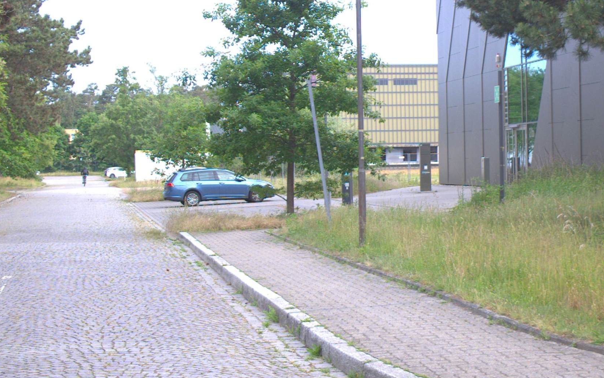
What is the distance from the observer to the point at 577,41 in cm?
1822

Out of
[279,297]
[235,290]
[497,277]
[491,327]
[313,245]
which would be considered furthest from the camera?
[313,245]

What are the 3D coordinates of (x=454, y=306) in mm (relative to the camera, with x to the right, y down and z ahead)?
(1510, 1152, 12384)

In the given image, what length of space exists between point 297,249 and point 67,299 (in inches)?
281

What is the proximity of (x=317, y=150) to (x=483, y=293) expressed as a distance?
55.0ft

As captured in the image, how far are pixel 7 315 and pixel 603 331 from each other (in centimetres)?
625

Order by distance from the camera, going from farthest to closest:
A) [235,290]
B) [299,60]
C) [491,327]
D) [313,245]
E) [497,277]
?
[299,60], [313,245], [235,290], [497,277], [491,327]

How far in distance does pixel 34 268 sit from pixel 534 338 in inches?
421

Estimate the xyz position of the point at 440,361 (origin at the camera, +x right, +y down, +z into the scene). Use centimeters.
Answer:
(106, 130, 948)

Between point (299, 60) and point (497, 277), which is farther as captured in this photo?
point (299, 60)

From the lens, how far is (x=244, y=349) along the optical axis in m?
11.1

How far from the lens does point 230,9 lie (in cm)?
3150

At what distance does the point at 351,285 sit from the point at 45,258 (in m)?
8.19

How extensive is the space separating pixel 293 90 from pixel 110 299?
1498 centimetres

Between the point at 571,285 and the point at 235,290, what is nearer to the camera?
the point at 571,285

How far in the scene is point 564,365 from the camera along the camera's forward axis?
9.10m

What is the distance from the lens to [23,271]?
18894 mm

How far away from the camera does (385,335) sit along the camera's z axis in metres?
10.9

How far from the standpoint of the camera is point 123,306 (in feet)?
46.0

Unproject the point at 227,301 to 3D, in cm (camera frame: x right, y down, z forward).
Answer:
(-90, 136, 1512)

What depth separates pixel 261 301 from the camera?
15.1 meters

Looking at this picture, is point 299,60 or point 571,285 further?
point 299,60

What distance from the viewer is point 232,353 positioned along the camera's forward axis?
10.8 meters
